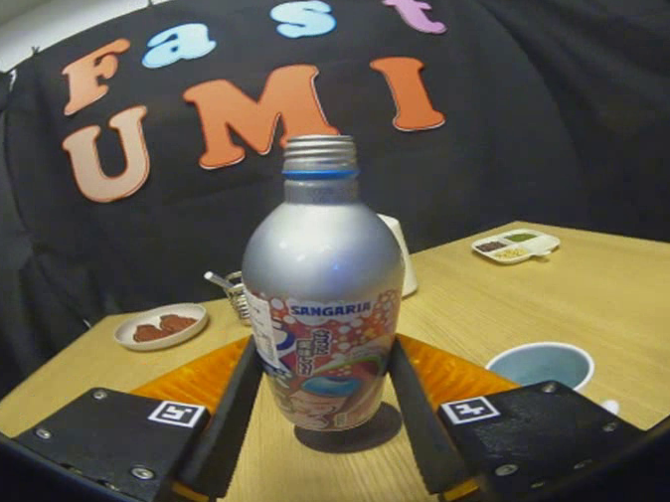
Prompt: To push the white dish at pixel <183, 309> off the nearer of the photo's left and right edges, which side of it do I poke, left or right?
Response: right

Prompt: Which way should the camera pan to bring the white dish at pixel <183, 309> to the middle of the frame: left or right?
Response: left

